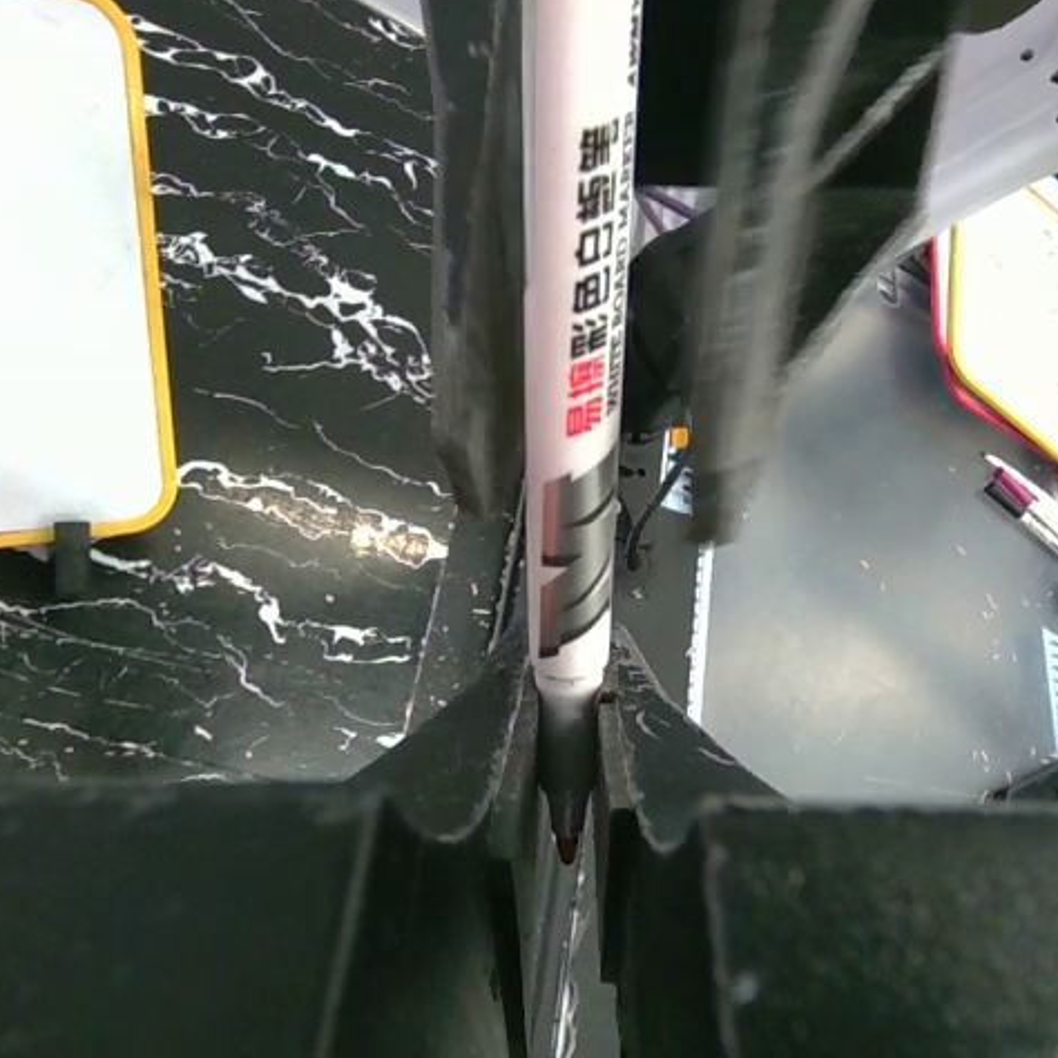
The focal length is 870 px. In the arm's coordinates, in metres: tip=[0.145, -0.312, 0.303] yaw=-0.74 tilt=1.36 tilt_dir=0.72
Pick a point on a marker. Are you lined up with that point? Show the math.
Marker: pixel (581, 30)
Going straight down, the gripper lands at: (257, 837)
Offset right in the image ≈ -0.042 m, after correcting for the viewing angle (in raw pixels, the point is right of the landing spot)
Offset up in the image ≈ 0.022 m
Image right, in the arm's axes = (cos(yaw), sin(yaw)) = (cos(-0.74), sin(-0.74)) = (0.738, -0.674)
Image up, in the arm's axes = (-sin(yaw), cos(yaw)) = (0.674, 0.738)
Move = offset right * image right + offset up * image up = -0.042 * (0.738, -0.674) + 0.022 * (0.674, 0.738) = (-0.016, 0.045) m
Target = tip + move = (0.145, -0.312) + (-0.016, 0.045) = (0.129, -0.267) m
Length of the move = sqrt((-0.016)^2 + 0.045^2) = 0.048 m
Lined up (within 0.02 m)? 0.048 >= 0.02, so no
